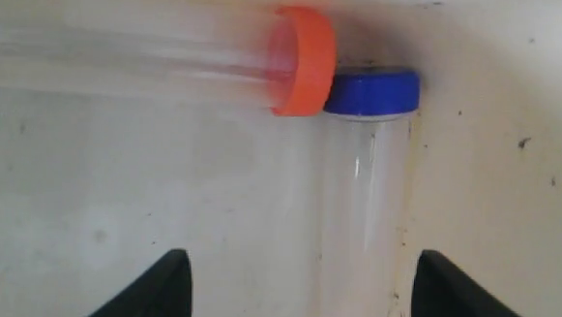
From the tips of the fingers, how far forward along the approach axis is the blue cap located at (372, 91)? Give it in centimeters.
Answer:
5.7cm.
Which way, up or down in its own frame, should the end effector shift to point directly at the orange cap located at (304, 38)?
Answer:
Up.
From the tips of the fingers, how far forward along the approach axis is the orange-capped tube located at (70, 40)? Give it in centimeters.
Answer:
4.3cm.
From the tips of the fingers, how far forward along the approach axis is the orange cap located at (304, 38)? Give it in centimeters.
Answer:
5.3cm.
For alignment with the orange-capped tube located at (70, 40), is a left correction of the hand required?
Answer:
Yes.
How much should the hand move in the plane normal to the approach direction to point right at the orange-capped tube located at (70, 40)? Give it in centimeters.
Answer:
Left: 6.8cm, up: 5.5cm.
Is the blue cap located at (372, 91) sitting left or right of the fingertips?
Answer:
Right.
